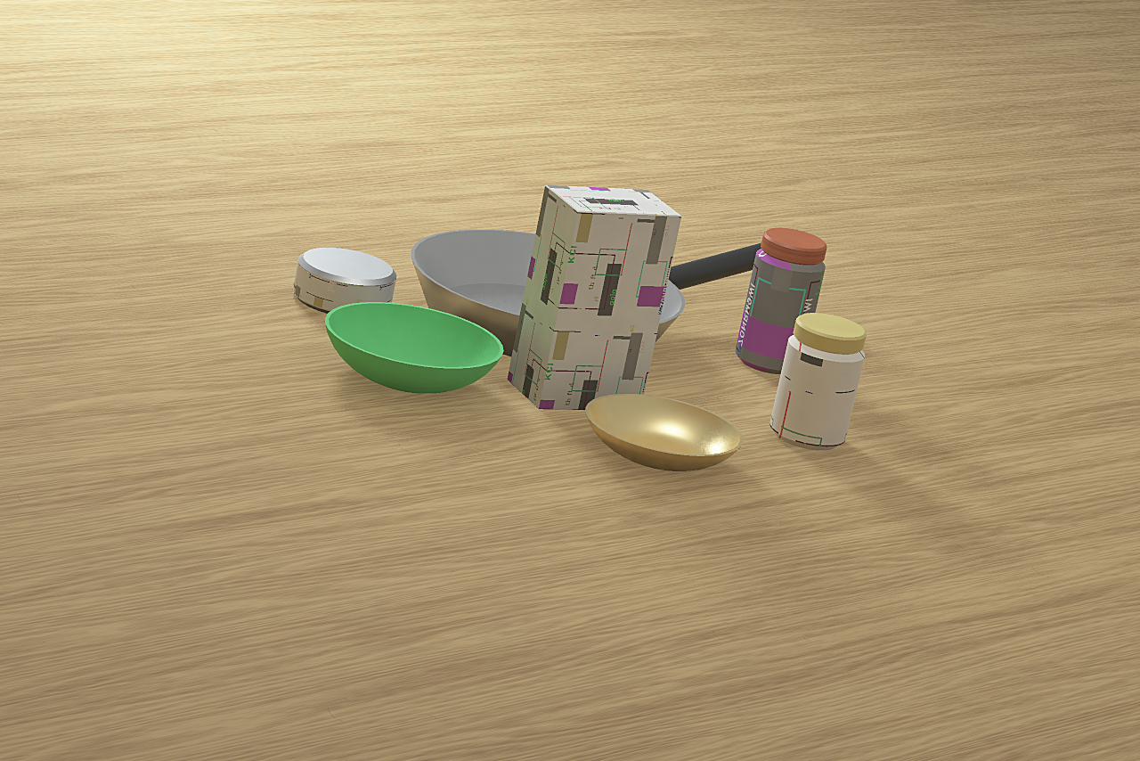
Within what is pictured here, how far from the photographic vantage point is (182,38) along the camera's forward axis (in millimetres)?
3796

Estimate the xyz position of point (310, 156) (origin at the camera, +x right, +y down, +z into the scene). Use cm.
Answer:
(-24.9, -21.5, 348.3)

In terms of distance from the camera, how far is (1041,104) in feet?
13.926

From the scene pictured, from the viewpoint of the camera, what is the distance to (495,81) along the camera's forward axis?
3874 mm

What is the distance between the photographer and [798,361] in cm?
294.9

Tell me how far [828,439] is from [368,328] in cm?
38.8

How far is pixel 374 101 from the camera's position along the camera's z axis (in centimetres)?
371.1

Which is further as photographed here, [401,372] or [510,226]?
[510,226]

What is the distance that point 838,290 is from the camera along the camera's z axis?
3.401m

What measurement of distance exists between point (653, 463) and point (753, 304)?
0.328m

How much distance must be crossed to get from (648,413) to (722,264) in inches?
13.01

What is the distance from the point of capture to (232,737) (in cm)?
226.8

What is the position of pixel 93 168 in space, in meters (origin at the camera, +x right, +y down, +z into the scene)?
(-0.435, -0.193, 3.315)

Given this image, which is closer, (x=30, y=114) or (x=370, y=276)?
(x=370, y=276)

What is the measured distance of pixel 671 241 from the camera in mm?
2930

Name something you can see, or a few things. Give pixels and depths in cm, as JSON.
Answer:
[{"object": "jar", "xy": [779, 295], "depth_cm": 310.5}]

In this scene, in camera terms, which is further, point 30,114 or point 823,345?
point 30,114

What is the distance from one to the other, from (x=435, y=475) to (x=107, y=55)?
42.21 inches
